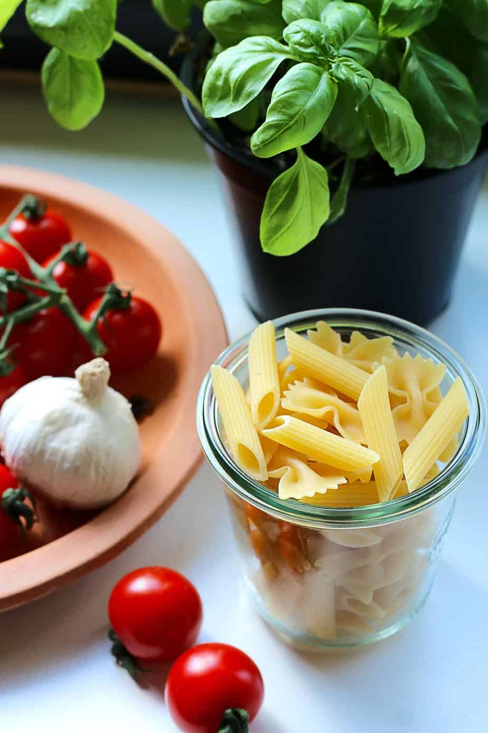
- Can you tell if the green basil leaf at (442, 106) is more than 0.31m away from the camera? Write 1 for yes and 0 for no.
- 1
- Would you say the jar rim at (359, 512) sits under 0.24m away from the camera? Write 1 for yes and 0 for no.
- 0
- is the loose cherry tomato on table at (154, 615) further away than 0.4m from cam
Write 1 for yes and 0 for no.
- 1
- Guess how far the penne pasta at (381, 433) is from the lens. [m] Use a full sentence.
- The estimated depth of the penne pasta at (381, 433) from the camera is 0.487m.
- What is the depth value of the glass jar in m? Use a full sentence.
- Along the camera's viewing axis, the glass jar is 0.493m out.
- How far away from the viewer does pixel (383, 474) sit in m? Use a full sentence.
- The estimated depth of pixel (383, 474) from the camera is 0.482m.
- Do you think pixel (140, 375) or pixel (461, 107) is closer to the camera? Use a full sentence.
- Comparing pixel (140, 375) with pixel (461, 107), the nearer to the camera is pixel (461, 107).
